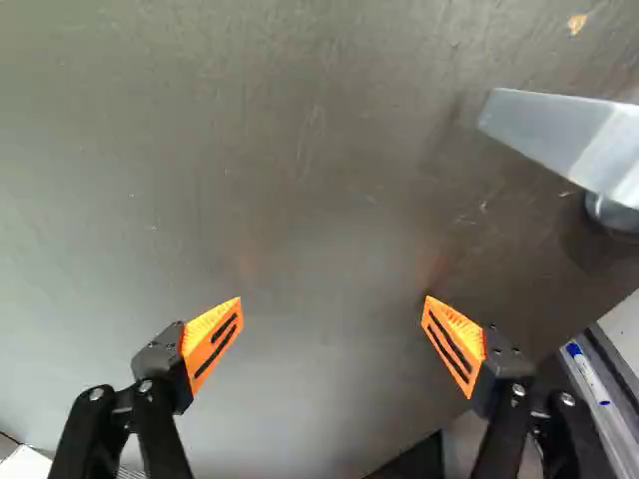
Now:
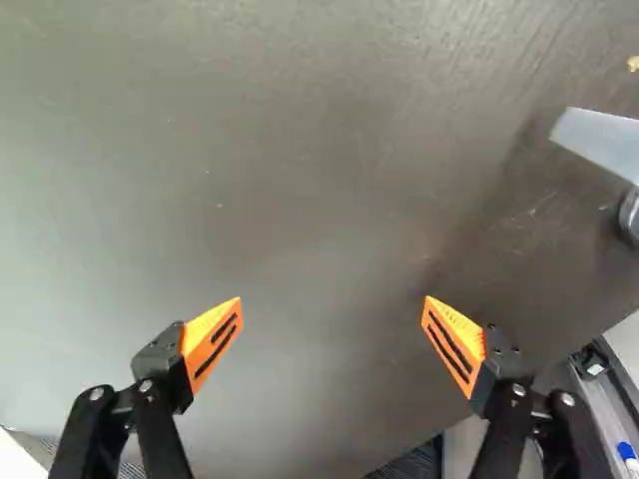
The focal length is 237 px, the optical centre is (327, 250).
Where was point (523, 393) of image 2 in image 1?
on the gripper
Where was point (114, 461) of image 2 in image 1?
on the gripper
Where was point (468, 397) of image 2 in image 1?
on the gripper
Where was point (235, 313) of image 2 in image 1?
moved
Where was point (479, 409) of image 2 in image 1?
on the gripper
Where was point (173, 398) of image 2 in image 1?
on the gripper
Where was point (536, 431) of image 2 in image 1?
on the gripper
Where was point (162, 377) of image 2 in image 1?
on the gripper
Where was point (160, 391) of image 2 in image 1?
on the gripper
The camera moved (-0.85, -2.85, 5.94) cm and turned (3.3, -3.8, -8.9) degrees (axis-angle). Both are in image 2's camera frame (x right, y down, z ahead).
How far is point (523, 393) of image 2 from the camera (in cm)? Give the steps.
In image 1: it moves with the camera, so can't triangulate
Estimated depth: about 10.1 cm
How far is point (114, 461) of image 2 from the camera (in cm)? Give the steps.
In image 1: it moves with the camera, so can't triangulate
Estimated depth: about 9.3 cm
